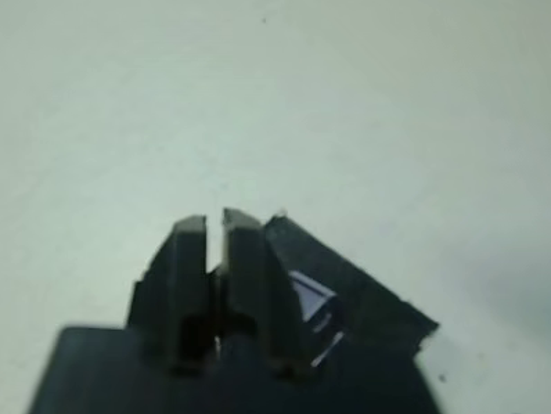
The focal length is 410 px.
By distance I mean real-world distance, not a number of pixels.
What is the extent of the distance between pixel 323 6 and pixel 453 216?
0.154 meters

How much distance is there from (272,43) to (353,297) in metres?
0.157

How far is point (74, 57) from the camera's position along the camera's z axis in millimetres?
222

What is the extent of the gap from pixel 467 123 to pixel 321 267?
109 mm

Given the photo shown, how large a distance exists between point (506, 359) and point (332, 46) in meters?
0.171

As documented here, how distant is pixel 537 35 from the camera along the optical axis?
0.824 feet

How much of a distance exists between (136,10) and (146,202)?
0.150 metres

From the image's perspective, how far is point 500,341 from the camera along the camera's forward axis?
13.9 centimetres

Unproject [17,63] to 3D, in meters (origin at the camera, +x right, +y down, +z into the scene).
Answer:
(-0.142, -0.080, 0.217)

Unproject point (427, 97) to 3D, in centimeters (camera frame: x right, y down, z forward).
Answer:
(7.0, -5.0, 21.5)

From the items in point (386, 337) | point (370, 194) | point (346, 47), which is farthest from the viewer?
point (346, 47)

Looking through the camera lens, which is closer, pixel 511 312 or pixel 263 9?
pixel 511 312

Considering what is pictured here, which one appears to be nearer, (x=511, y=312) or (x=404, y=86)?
(x=511, y=312)

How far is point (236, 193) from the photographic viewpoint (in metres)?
0.170

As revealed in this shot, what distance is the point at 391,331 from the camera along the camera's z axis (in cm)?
13.0

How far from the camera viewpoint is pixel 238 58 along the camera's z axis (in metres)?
0.227

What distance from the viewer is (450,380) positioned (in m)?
0.128

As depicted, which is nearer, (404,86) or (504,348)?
(504,348)

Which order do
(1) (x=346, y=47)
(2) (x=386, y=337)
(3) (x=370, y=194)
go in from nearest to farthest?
(2) (x=386, y=337) → (3) (x=370, y=194) → (1) (x=346, y=47)

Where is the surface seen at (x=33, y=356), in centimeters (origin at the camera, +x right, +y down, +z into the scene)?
(-7.8, 4.8, 11.8)

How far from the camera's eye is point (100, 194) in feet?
0.536

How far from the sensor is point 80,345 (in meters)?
0.046

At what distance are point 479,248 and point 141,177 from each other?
13.4cm
